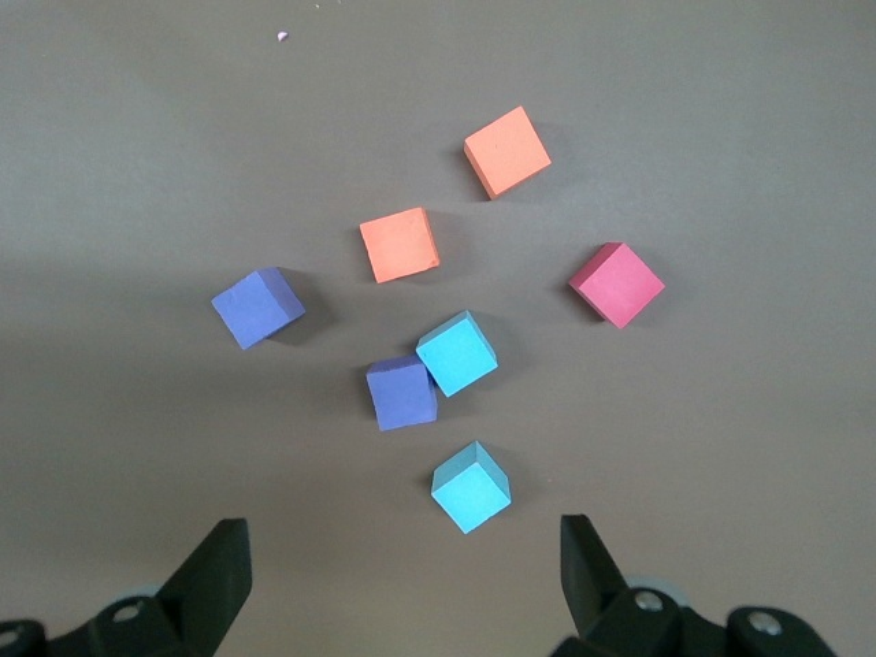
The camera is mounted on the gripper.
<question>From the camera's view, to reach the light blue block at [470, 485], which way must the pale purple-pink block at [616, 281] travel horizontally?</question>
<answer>left</answer>
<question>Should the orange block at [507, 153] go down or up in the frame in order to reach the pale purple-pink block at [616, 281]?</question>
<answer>down</answer>
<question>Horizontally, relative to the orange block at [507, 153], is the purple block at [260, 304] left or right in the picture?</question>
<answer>left</answer>
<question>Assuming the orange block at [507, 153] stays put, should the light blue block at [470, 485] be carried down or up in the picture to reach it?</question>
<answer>up</answer>
